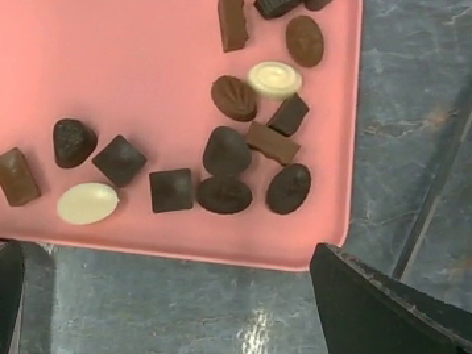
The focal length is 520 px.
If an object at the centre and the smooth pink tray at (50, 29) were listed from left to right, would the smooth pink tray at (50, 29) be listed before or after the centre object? before
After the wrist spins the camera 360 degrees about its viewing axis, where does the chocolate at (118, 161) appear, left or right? left
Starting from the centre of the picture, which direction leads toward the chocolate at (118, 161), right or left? left
